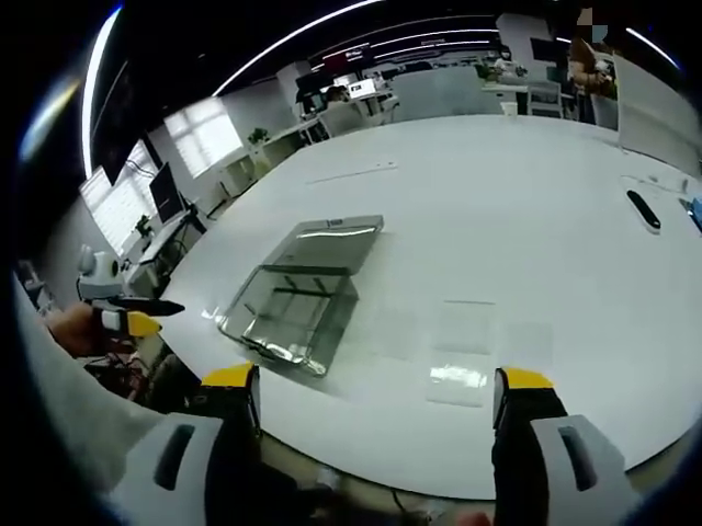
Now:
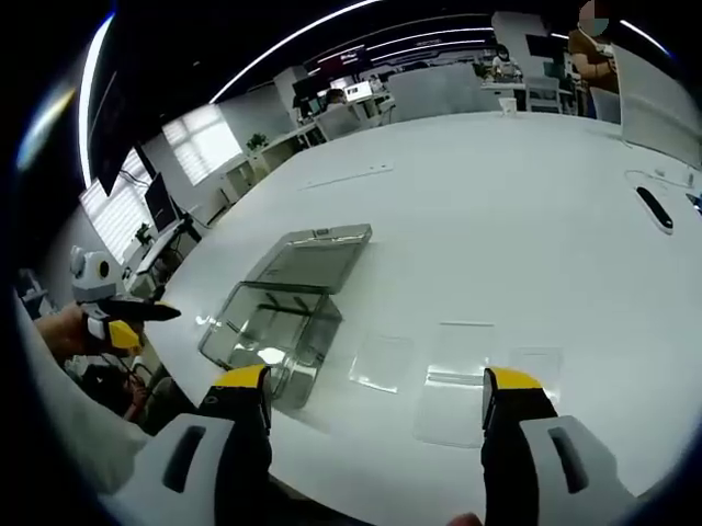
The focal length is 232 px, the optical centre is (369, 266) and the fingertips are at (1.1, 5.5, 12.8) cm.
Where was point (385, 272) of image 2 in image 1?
[397, 258]
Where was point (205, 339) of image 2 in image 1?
[225, 319]
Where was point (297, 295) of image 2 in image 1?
[317, 277]
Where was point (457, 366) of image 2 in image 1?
[463, 338]
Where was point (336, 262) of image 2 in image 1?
[354, 247]
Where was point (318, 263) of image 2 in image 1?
[336, 248]
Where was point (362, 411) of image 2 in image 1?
[378, 378]
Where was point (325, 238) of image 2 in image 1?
[339, 227]
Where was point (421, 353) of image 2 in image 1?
[430, 327]
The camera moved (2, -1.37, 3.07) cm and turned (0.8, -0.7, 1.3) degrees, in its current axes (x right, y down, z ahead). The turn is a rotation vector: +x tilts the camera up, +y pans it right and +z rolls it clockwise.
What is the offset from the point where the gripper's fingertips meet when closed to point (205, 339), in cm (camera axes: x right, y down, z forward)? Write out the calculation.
Match in image 1: (225, 319)
Lens distortion: too large to triangulate
Estimated depth ≈ 23.1 cm
Right of the camera ≈ -21.0 cm
Down from the camera ≈ 9.3 cm
From the fingertips = (right, down, depth) - fingertips = (-21.0, 9.3, 23.1) - (1.1, 5.5, 12.8) = (-22.1, 3.8, 10.3) cm
Is that point where the fingertips would close? no
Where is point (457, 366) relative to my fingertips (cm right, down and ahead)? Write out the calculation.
Match in image 1: (463, 338)
Lens distortion: too large to triangulate
Estimated depth ≈ 17.0 cm
Right of the camera ≈ 7.4 cm
Down from the camera ≈ 8.3 cm
From the fingertips = (right, down, depth) - fingertips = (7.4, 8.3, 17.0) - (1.1, 5.5, 12.8) = (6.3, 2.8, 4.2) cm
Is that point where the fingertips would close? no
